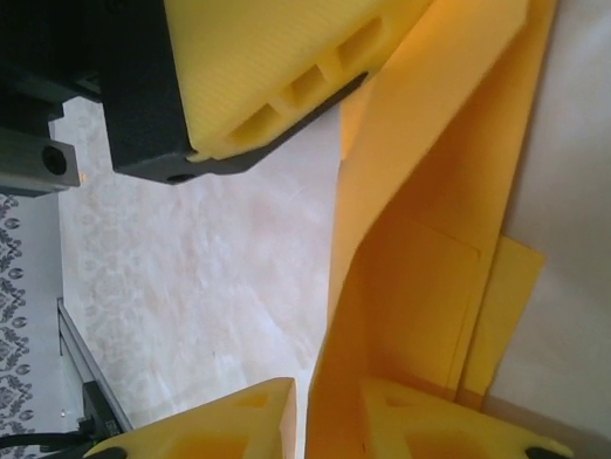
How far does the camera sit from the surface at (261, 13)? 7.0 centimeters
How far does the camera sit from the surface at (579, 121)? 6.3 centimeters
How far does the camera sit from the surface at (417, 217)? 8.5 centimeters
How far does the camera sit from the surface at (8, 28)? 7.5 centimeters
How far does the camera sit from the surface at (397, 226)? 8.8 centimeters
How far does the camera sit from the surface at (244, 40)? 7.2 centimeters
